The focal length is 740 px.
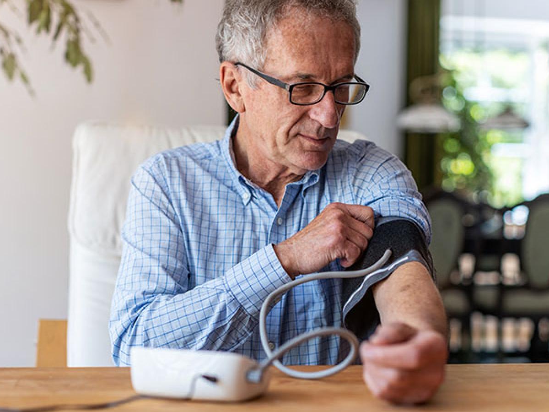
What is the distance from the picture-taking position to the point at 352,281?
1090 mm

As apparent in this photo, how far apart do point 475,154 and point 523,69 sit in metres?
1.05

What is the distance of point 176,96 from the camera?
2.18 m

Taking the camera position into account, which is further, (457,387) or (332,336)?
(332,336)

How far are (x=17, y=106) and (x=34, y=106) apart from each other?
47mm

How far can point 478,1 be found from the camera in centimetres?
616

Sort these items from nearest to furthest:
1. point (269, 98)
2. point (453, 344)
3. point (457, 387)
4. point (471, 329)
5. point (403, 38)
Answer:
1. point (457, 387)
2. point (269, 98)
3. point (471, 329)
4. point (453, 344)
5. point (403, 38)

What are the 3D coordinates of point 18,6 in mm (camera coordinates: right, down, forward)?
(-712, -557, 2039)

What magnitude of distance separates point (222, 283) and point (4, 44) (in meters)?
1.28

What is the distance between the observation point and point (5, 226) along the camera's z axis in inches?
80.8

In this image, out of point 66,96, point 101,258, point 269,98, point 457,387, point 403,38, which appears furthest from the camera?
point 403,38

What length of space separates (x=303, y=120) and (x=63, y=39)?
1172 millimetres

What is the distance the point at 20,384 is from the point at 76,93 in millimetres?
1482

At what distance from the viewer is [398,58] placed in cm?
592

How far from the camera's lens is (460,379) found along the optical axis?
0.80m

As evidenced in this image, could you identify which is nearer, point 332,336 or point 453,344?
point 332,336

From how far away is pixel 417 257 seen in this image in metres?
1.01

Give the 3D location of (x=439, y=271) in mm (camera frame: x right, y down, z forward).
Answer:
(791, 313, 3566)

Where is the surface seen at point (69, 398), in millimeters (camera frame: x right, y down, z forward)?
(-192, 180, 687)

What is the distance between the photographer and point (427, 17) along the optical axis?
19.3 feet

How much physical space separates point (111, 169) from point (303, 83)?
1.91 ft

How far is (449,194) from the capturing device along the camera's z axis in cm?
350

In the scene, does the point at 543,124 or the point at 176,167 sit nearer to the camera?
the point at 176,167
